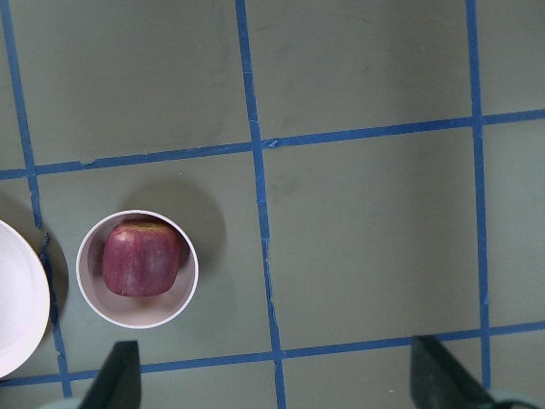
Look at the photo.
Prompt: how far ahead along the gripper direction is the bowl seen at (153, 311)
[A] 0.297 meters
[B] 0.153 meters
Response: A

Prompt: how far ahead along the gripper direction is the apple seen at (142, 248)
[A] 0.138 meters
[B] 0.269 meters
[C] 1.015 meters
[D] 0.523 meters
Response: B

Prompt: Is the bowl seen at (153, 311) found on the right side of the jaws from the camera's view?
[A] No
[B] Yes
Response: A

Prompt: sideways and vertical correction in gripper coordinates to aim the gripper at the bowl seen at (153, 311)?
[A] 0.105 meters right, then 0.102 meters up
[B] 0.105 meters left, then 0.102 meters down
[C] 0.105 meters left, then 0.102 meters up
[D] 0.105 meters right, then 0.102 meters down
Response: B

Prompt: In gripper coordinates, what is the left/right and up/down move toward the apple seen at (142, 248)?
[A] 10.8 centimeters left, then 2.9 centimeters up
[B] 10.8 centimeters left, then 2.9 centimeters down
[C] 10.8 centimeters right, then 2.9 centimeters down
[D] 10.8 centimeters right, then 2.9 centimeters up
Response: B

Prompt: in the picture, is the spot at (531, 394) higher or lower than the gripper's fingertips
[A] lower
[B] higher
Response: A

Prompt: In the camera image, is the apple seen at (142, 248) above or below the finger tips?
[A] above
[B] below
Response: A

